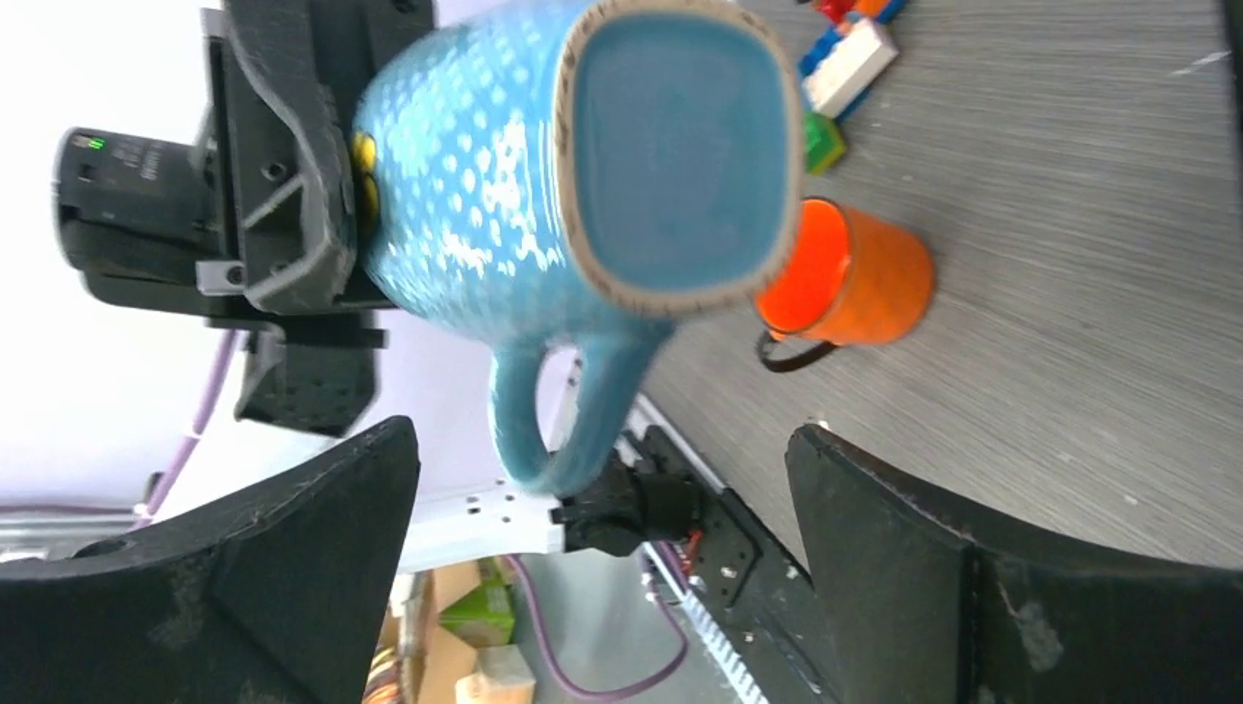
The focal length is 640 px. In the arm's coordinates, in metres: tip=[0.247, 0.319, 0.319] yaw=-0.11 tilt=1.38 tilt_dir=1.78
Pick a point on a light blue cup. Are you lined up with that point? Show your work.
Light blue cup: at (581, 128)
Where the gripper would land if it went straight down: (1158, 502)
Offset right in the image ~ 0.062 m (measured parallel to the ground, though from here the point appears left of the landing spot)
Offset up in the image ~ 0.029 m
Image right, in the arm's axes = (cos(yaw), sin(yaw)) = (cos(-0.11), sin(-0.11)) = (0.994, -0.110)
Image up, in the arm's axes = (-sin(yaw), cos(yaw)) = (0.110, 0.994)
Move = offset right * image right + offset up * image up = 0.062 * (0.994, -0.110) + 0.029 * (0.110, 0.994) = (0.065, 0.022) m
Goal = tip + move = (0.247, 0.319) + (0.065, 0.022) = (0.312, 0.341) m
Length of the move = sqrt(0.065**2 + 0.022**2) = 0.069 m
Lined up (within 0.02 m)? 0.069 >= 0.02, so no
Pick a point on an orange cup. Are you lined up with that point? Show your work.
Orange cup: at (847, 297)
Where the gripper would land if it went straight down: (1158, 502)
Offset right in the image ~ -0.095 m
Offset up in the image ~ 0.125 m
Image right, in the arm's axes = (cos(yaw), sin(yaw)) = (cos(-0.11), sin(-0.11)) = (0.994, -0.110)
Image up, in the arm's axes = (-sin(yaw), cos(yaw)) = (0.110, 0.994)
Move = offset right * image right + offset up * image up = -0.095 * (0.994, -0.110) + 0.125 * (0.110, 0.994) = (-0.081, 0.135) m
Goal = tip + move = (0.247, 0.319) + (-0.081, 0.135) = (0.166, 0.454) m
Length of the move = sqrt((-0.081)**2 + 0.135**2) = 0.157 m
Lined up (within 0.02 m)? 0.157 >= 0.02, so no
